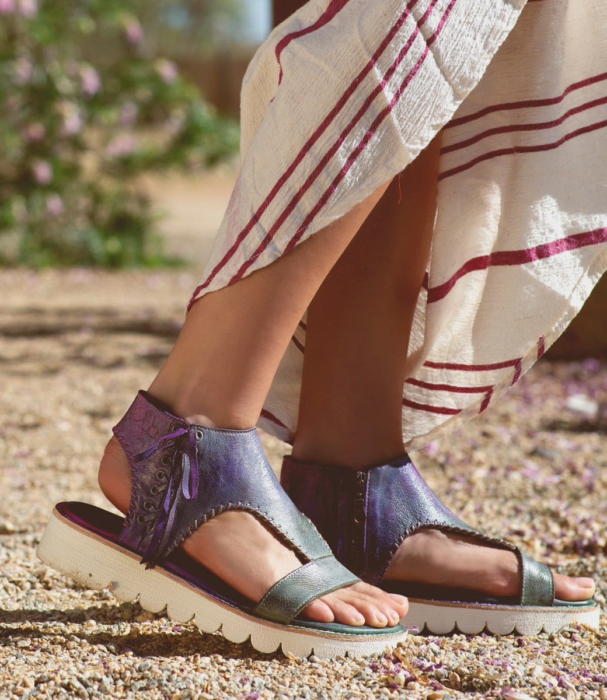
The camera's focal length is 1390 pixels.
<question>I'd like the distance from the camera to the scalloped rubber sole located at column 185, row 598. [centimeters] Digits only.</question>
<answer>97.4</answer>
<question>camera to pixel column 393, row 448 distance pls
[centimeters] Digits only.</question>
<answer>108.1</answer>
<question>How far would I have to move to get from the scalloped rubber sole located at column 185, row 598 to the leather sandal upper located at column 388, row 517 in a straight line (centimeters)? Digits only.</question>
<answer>17.5</answer>
